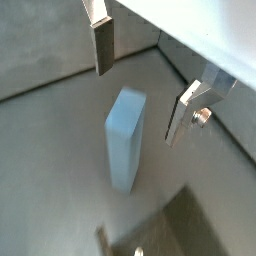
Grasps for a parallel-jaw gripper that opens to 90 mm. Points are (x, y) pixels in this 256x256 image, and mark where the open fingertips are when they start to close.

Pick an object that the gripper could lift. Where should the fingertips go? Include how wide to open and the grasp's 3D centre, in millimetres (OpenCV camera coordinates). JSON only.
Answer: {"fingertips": [[101, 158], [147, 117]], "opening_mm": 64, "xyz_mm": [1, 6, 167]}

